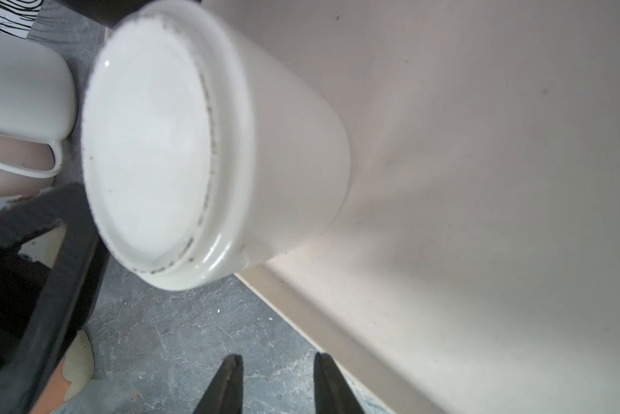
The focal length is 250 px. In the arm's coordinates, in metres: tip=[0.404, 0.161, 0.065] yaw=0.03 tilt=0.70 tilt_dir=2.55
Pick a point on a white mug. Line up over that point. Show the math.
White mug: at (3, 81)
Where the gripper would land: (326, 315)
Offset right in the picture ~ -0.282 m
Offset up in the picture ~ 0.158 m
Picture right, in the arm's axes = (cos(yaw), sin(yaw)) = (cos(0.03), sin(0.03)) = (1.000, 0.030)
Picture up, in the arm's axes = (-sin(yaw), cos(yaw)) = (-0.030, 1.000)
Move = offset right * picture right + offset up * picture up = -0.282 * (1.000, 0.030) + 0.158 * (-0.030, 1.000) = (-0.287, 0.150) m
Target = tip + move = (0.404, 0.161) + (-0.287, 0.150) = (0.117, 0.311) m
Length of the move = sqrt((-0.287)**2 + 0.150**2) = 0.324 m
Lined up before moving (within 0.02 m)? 0.324 >= 0.02, so no
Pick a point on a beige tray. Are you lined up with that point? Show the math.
Beige tray: at (468, 288)
Where the gripper would land: (326, 315)
Offset right in the picture ~ 0.060 m
Offset up in the picture ~ 0.024 m
Picture right, in the arm's axes = (cos(yaw), sin(yaw)) = (cos(0.03), sin(0.03)) = (1.000, 0.030)
Picture up, in the arm's axes = (-sin(yaw), cos(yaw)) = (-0.030, 1.000)
Move = offset right * picture right + offset up * picture up = 0.060 * (1.000, 0.030) + 0.024 * (-0.030, 1.000) = (0.059, 0.026) m
Target = tip + move = (0.404, 0.161) + (0.059, 0.026) = (0.463, 0.187) m
Length of the move = sqrt(0.059**2 + 0.026**2) = 0.064 m
Lined up (within 0.02 m)? 0.064 >= 0.02, so no
